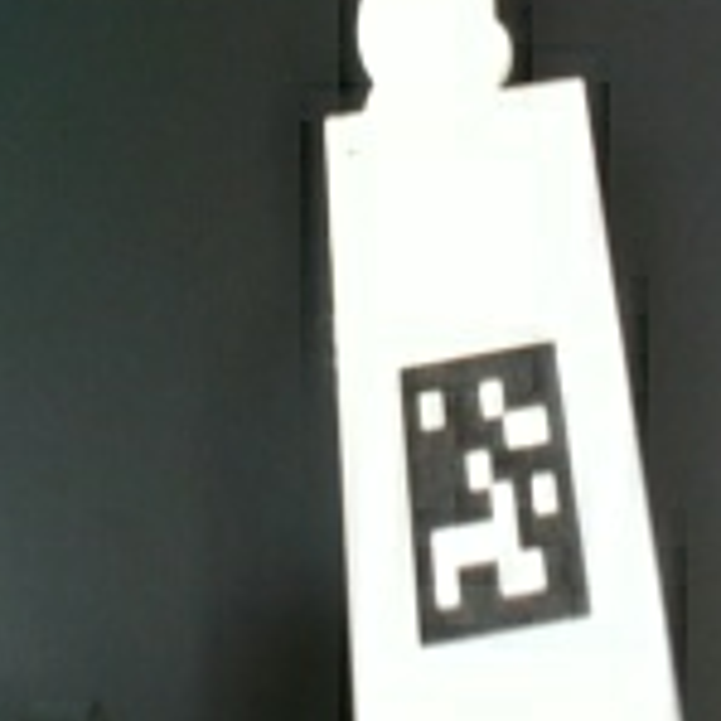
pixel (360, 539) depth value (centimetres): 8.9
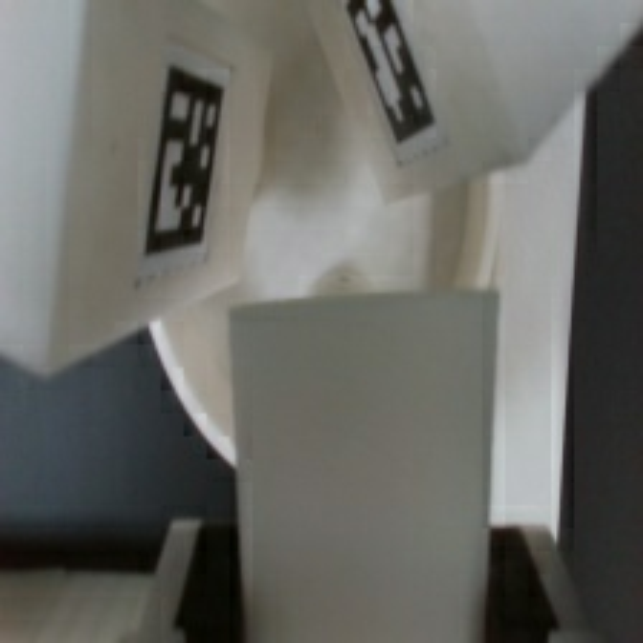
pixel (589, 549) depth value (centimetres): 16.3
